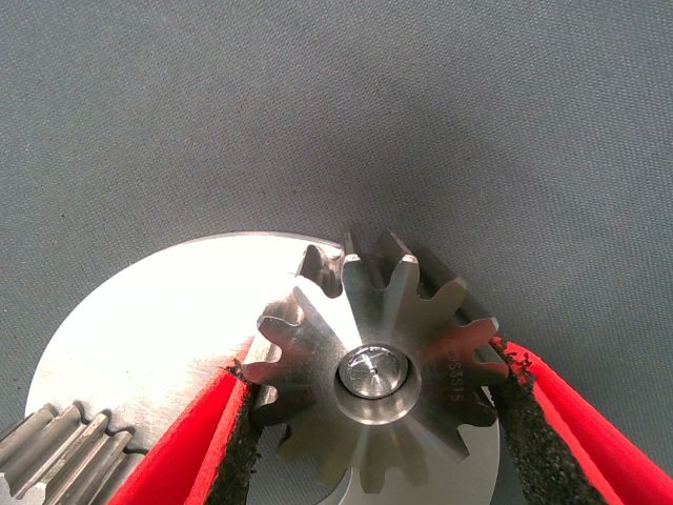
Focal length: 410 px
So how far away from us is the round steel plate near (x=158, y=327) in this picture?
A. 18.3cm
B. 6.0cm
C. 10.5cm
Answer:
C
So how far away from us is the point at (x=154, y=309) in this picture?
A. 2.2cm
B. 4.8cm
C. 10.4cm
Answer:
C
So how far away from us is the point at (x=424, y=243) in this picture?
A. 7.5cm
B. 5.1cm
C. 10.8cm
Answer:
C
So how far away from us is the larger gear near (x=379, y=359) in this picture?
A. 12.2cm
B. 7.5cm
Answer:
B
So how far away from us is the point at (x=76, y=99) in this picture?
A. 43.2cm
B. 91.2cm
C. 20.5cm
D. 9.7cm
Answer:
D
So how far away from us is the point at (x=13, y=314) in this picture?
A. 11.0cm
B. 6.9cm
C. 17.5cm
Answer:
A
